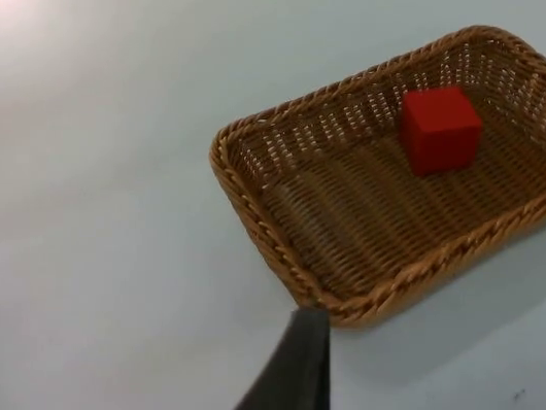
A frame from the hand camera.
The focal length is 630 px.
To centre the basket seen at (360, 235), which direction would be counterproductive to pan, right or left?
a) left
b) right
a
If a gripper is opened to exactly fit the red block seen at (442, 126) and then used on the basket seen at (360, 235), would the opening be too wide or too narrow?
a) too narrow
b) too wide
a
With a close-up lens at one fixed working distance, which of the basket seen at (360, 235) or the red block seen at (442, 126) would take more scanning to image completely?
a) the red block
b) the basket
b
